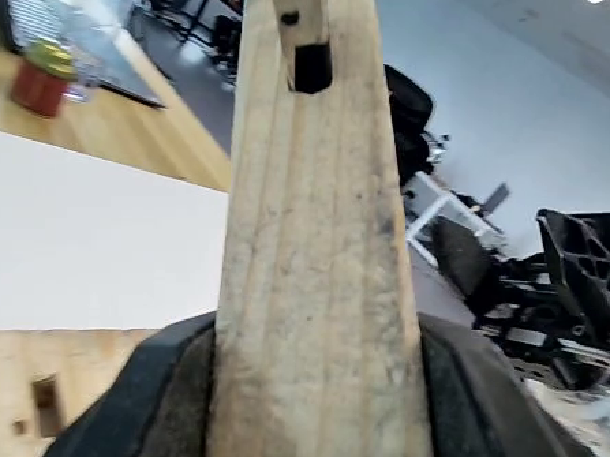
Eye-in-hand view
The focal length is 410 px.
Prompt: Give me the depth of the red jar. No need to be exact.
Response: Estimated at 46 centimetres.

Prompt: Sanity check: how long is the red jar really? No need to be exact.
Response: About 8 centimetres.

